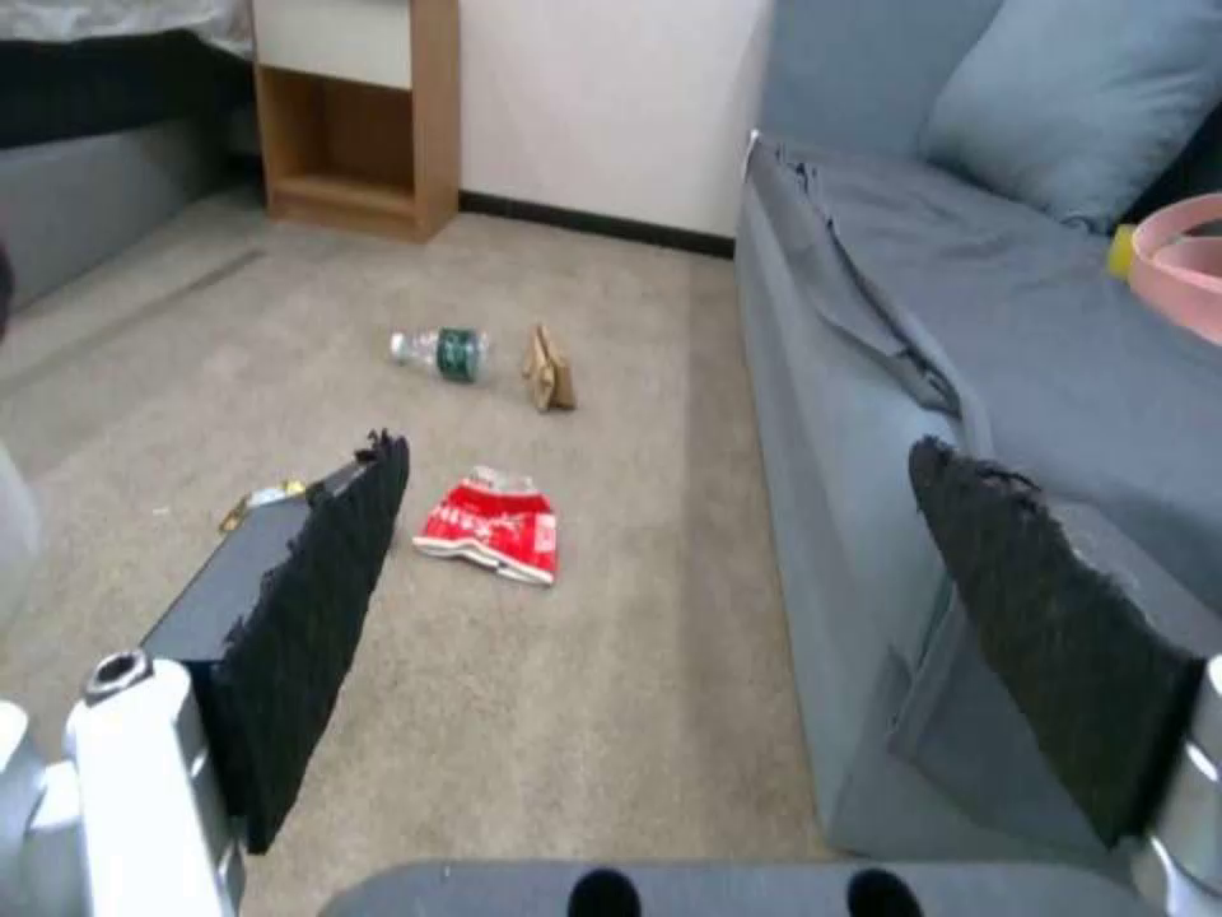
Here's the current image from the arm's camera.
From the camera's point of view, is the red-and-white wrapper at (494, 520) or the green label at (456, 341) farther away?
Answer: The green label.
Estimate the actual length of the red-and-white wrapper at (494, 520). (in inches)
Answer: Approx. 5.9 in.
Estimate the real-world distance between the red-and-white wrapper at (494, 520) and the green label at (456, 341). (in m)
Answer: Approx. 0.359 m.
